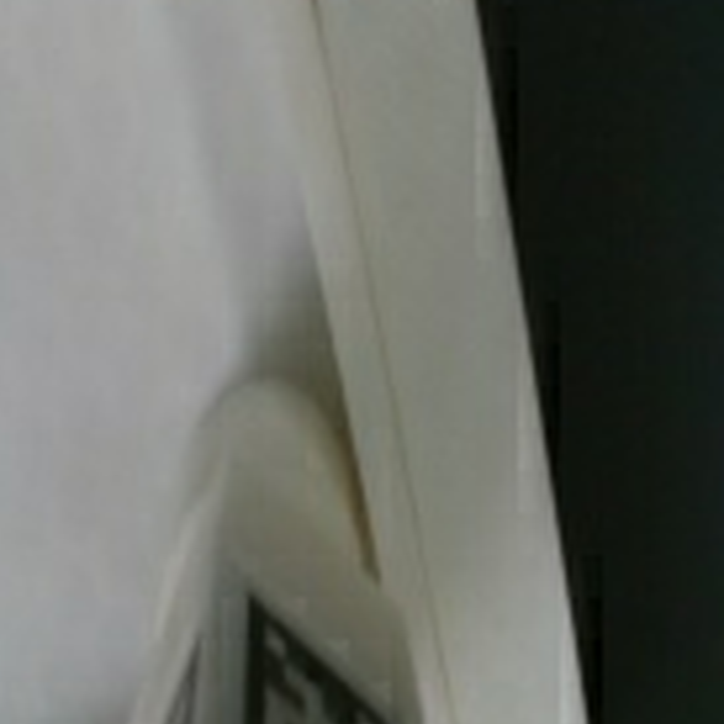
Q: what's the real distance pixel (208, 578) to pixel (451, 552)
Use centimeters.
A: About 4.3 cm.
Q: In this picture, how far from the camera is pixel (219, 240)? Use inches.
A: 5.3 in from the camera.
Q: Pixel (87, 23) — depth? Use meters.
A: Looks like 0.129 m.
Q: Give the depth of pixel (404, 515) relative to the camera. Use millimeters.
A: Its depth is about 121 mm.
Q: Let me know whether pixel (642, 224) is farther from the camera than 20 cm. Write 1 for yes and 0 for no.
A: 0
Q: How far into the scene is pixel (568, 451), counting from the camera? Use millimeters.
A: It's roughly 151 mm from the lens.
